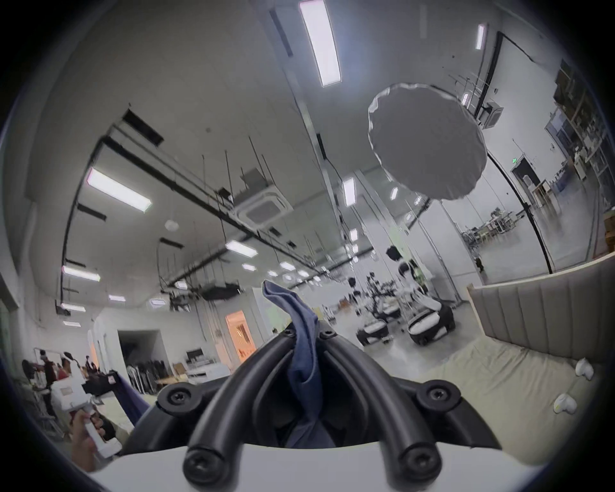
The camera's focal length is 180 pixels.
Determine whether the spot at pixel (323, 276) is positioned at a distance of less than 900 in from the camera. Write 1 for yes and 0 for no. 1
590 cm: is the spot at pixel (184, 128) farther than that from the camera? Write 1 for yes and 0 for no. 0
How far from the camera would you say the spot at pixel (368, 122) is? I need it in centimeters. Close to 474.4 cm.
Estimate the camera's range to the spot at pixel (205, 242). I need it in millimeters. 6957 mm from the camera.
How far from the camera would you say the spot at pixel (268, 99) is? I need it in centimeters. The depth is 320.7 cm.
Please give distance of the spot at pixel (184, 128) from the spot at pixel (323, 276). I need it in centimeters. Straight line: 856.8 cm.
